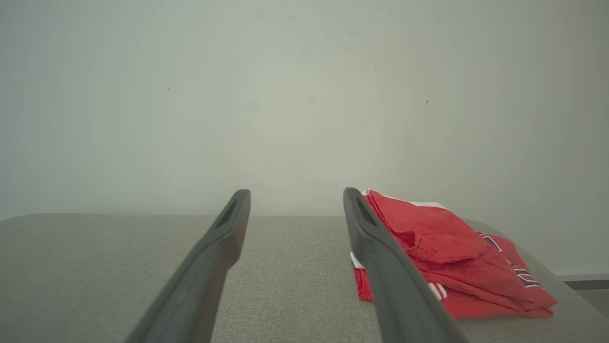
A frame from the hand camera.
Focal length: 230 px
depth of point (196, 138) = 57 centimetres.
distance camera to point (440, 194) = 58 centimetres.
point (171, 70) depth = 52 centimetres.
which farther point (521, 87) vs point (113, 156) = Point (113, 156).
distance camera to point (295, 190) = 60 centimetres.
